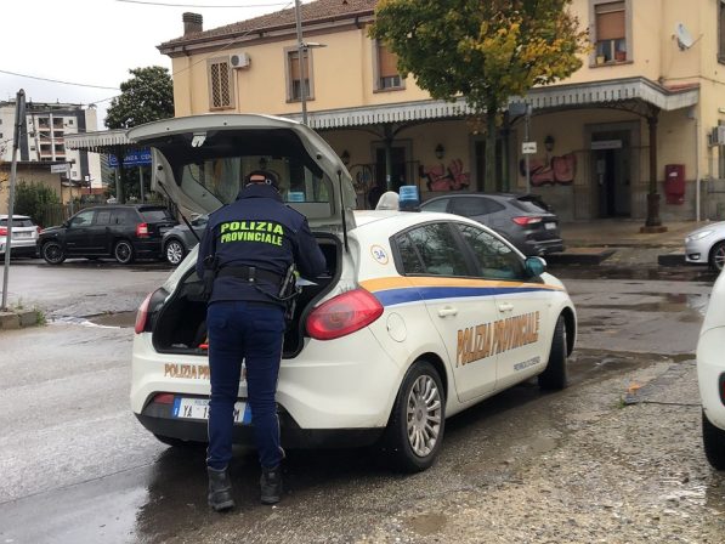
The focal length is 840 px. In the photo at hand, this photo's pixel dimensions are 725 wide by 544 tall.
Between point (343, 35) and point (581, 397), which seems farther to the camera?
point (343, 35)

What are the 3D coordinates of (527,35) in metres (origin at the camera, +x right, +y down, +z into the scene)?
(3.63, -5.19, 18.40)

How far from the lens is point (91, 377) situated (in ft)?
25.4

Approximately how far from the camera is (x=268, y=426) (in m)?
4.08

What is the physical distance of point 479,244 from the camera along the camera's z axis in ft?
18.7

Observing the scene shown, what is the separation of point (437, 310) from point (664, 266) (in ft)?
41.6

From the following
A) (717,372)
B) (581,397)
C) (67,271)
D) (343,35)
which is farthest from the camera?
(343,35)

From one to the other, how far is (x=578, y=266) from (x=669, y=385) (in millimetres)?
11282

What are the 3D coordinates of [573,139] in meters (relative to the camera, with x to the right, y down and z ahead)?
(6.68, -4.21, 26.47)

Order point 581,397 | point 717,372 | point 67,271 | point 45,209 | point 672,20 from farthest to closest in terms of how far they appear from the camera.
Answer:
point 45,209 → point 672,20 → point 67,271 → point 581,397 → point 717,372

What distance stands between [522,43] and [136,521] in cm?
1620

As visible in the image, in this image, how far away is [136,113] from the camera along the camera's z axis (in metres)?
47.6

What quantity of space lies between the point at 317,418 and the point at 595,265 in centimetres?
1392

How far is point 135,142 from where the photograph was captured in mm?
5082

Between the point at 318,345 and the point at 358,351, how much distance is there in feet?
0.67

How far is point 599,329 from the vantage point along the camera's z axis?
943 cm

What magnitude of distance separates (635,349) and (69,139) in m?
25.9

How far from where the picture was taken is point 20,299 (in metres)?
13.6

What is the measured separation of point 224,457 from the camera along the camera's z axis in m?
4.10

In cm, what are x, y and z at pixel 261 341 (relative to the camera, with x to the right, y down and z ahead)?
(-48, 33, 398)

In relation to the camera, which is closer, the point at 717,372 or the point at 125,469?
the point at 717,372

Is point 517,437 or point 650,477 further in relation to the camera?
point 517,437

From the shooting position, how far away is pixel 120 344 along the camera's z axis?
31.8 ft
